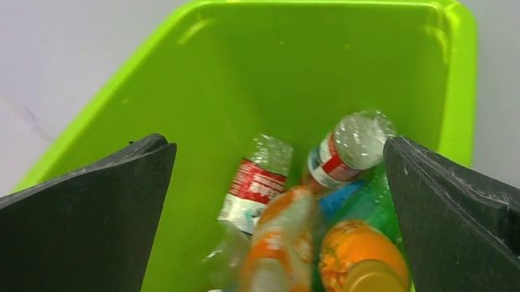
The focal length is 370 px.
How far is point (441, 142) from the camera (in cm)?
21.6
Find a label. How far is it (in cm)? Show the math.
Pixel: (331, 172)
Edge pixels: (316, 147), (344, 184)
Size in the image = sqrt((344 - 316)^2 + (184 - 147)^2) = 46 px
True size ≈ 5.4 cm
Depth = focal length * true size / size in the image = 370 * 5.4 / 46 = 43.4 cm
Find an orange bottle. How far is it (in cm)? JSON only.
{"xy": [363, 266], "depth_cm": 25.0}
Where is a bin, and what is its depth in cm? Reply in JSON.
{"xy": [268, 62], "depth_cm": 42.3}
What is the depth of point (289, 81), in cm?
43.2
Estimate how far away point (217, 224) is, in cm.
44.0
